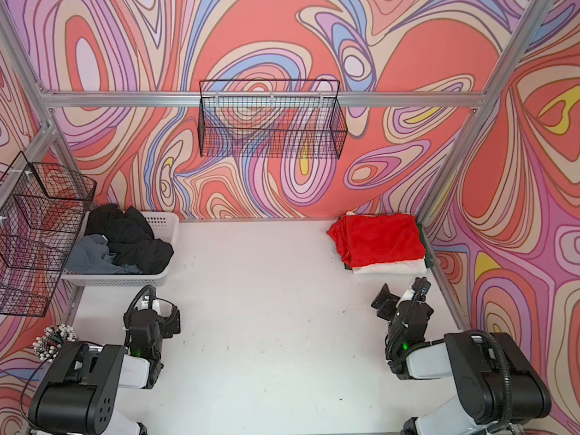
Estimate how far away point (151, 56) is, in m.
0.873
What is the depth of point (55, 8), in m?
0.784
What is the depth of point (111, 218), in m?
1.071
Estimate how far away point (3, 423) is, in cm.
77.5
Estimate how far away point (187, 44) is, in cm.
85.6
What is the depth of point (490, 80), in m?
0.905
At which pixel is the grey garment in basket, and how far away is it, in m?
(91, 254), 1.014 m
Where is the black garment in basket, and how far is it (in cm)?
(129, 236), 106.8 cm
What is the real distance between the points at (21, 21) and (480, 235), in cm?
130.6
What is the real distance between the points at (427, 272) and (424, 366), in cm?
51.7
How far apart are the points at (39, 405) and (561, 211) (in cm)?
102.3
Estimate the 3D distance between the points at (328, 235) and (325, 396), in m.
0.533
